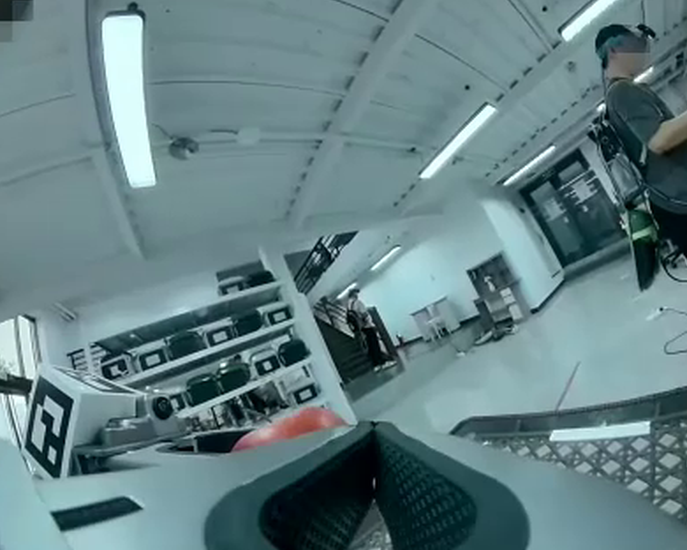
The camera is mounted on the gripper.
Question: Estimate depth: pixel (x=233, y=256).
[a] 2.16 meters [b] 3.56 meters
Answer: [b]

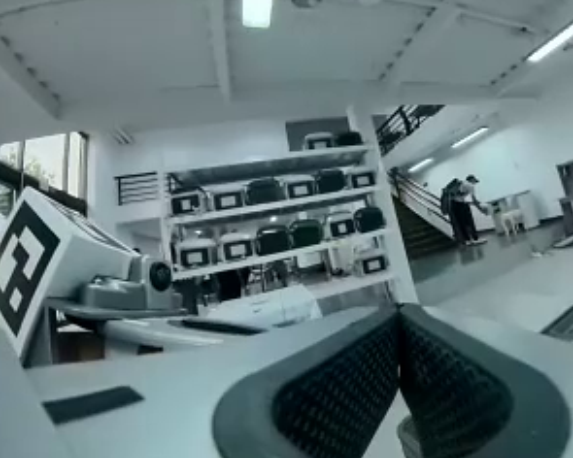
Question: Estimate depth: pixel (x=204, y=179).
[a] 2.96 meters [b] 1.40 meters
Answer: [a]

